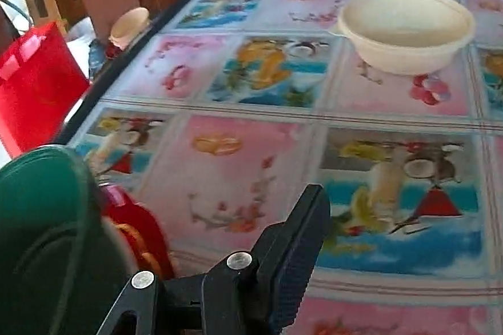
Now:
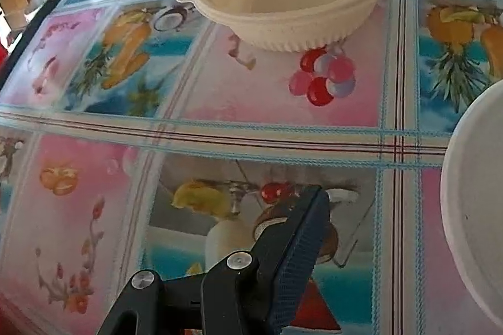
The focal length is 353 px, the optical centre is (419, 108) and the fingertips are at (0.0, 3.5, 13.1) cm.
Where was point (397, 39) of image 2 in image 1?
[469, 72]
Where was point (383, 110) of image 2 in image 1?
[469, 108]
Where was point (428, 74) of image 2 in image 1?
[492, 91]
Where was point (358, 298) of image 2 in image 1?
[470, 199]
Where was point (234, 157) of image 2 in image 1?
[382, 129]
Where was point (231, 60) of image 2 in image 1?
[363, 78]
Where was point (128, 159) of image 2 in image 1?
[295, 131]
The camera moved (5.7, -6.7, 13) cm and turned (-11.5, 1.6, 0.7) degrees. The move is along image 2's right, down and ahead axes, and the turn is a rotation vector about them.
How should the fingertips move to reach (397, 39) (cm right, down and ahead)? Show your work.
Same point in image 1: (469, 72)
Lens distortion: small
Corrected for the turn = (469, 72) rotated by (11.5, -1.6, -0.7) degrees = (460, -2)
Parallax in x = 460 - 397 = 63 px
Pixels from centre = 460 - 419 = 41 px
Depth = (focal length * move right - pixels from centre * move ahead) / parallax = (353 * 5.7 - 41 * 13) / 63 = (2012.1 - 533) / 63 = 1479.1 / 63 = 23.5 cm
Right of the camera = (x - centre x) * depth / focal length = (397 - 419) * 23.5 / 353 = -1.5 cm
Down from the camera = (y - centre y) * depth / focal length = (39 - 108) * 23.5 / 353 = -4.6 cm
From the fingertips = (right, down, depth) - fingertips = (-1.5, -4.6, 23.5) - (0.0, 3.5, 13.1) = (-1.5, -8.1, 10.4) cm
Is that point where the fingertips would close? no
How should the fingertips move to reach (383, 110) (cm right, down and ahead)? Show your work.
Same point in image 1: (469, 108)
Lens distortion: small
Corrected for the turn = (469, 108) rotated by (11.5, -1.6, -0.7) degrees = (459, 36)
Parallax in x = 459 - 383 = 76 px
Pixels from centre = 459 - 419 = 40 px
Depth = (focal length * move right - pixels from centre * move ahead) / parallax = (353 * 5.7 - 40 * 13) / 76 = (2012.1 - 520) / 76 = 1492.1 / 76 = 19.6 cm
Right of the camera = (x - centre x) * depth / focal length = (383 - 419) * 19.6 / 353 = -2.0 cm
Down from the camera = (y - centre y) * depth / focal length = (110 - 108) * 19.6 / 353 = 0.1 cm
From the fingertips = (right, down, depth) - fingertips = (-2.0, 0.1, 19.6) - (0.0, 3.5, 13.1) = (-2.0, -3.4, 6.5) cm
Is that point where the fingertips would close? no
